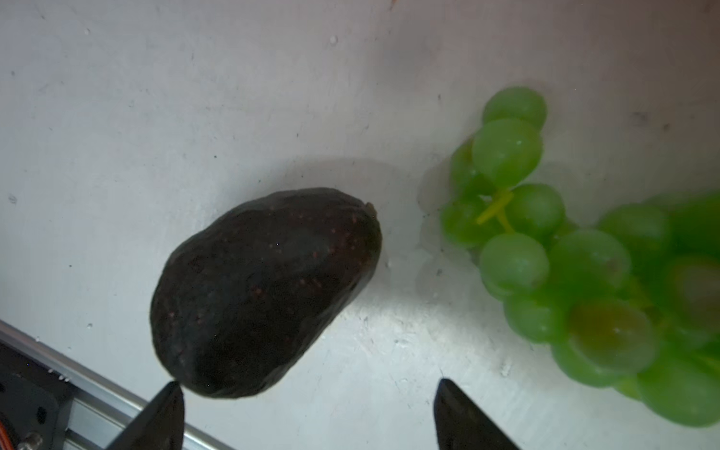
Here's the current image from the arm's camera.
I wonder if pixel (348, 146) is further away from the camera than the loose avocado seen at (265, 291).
Yes
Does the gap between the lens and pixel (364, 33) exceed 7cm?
Yes
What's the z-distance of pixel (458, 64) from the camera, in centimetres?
Around 12.6cm
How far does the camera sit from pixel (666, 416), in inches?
Around 4.1in
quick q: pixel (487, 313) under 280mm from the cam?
Yes
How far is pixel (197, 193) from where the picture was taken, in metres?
Around 0.142m
